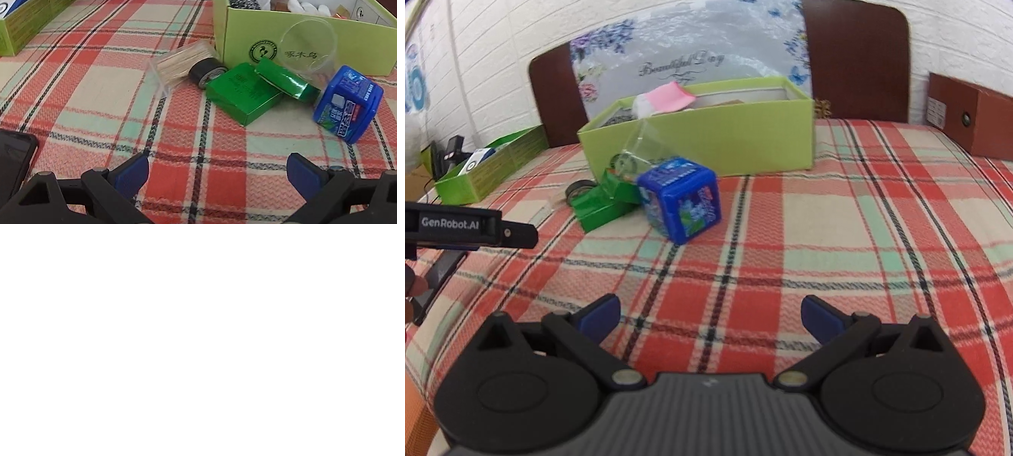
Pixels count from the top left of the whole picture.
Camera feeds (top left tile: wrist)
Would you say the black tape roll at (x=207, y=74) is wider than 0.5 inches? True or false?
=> True.
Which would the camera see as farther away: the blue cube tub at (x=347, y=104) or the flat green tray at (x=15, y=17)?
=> The flat green tray.
